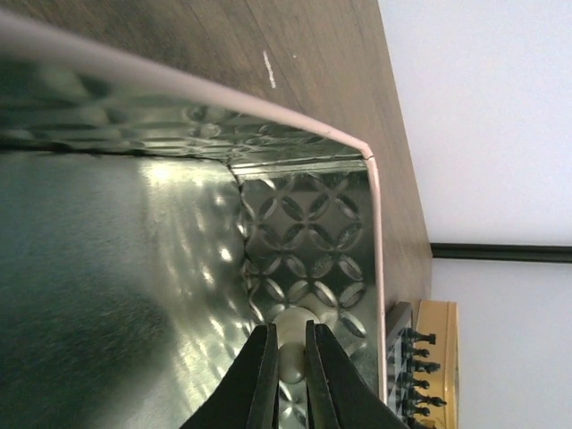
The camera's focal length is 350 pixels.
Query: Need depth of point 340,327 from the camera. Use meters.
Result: 0.106 m
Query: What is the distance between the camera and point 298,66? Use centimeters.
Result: 17.2 cm
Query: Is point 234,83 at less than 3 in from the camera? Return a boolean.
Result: false
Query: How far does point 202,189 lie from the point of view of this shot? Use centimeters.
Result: 10.6 cm
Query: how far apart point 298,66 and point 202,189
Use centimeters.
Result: 9.8 cm
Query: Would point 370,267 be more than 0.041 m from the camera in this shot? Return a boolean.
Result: true
